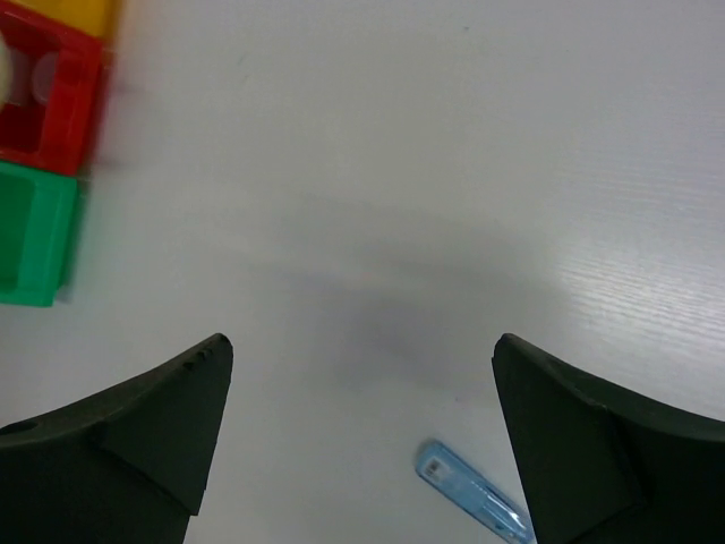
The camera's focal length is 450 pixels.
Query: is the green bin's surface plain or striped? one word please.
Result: plain
Query: camera to the spot at (253, 436) longer than camera to the spot at (574, 316)? Write 1 for yes and 0 for no.
Result: 1
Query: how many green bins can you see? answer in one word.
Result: one
Query: is the camera less than 0.7 metres away from the spot at (408, 418)
Write 1 for yes and 0 for no.
Result: 1
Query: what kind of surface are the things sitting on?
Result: a pale grey or white tabletop
Query: Which is farther out, the spot at (674, 359) or the spot at (136, 513)?
Result: The spot at (674, 359).
Query: camera to the spot seen at (470, 493) distance pls
I need it in m.
Result: 0.285 metres.
